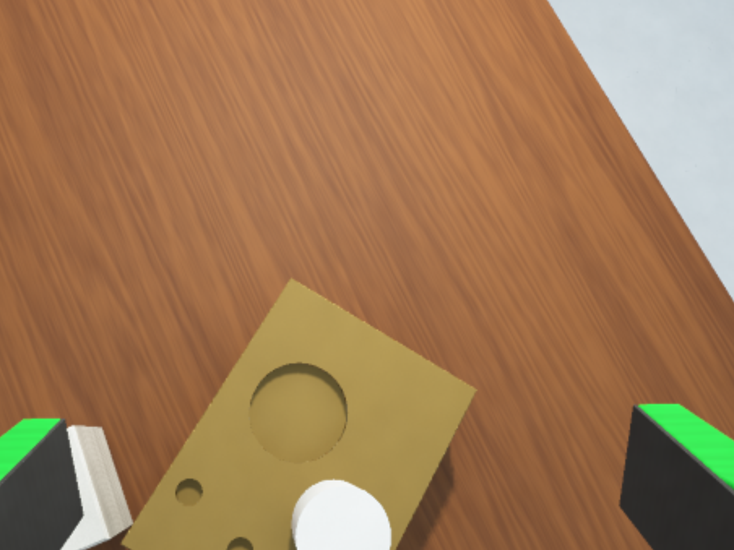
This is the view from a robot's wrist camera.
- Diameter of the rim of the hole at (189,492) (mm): 11
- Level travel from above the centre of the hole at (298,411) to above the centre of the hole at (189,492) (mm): 55
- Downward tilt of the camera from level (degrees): 70
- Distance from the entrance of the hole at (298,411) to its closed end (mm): 4
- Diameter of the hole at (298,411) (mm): 42
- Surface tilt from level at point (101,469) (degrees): 90
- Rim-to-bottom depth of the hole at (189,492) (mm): 4
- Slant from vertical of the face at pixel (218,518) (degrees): 90
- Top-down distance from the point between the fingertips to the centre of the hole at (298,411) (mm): 15
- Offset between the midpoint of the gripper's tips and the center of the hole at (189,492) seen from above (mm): 48
